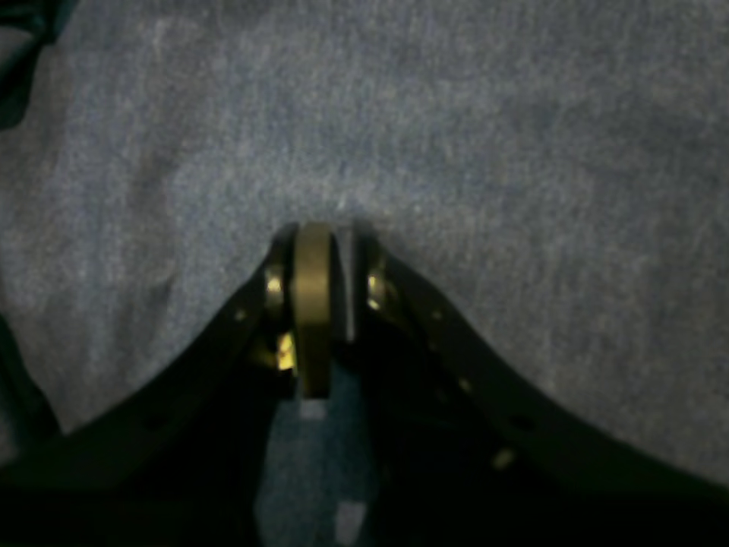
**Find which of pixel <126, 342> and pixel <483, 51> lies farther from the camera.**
Pixel <126, 342>.

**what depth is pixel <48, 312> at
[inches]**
Maybe 6.3 inches.

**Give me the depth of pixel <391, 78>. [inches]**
Depth: 5.4 inches.

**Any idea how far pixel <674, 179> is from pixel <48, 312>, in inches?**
roughly 8.7 inches

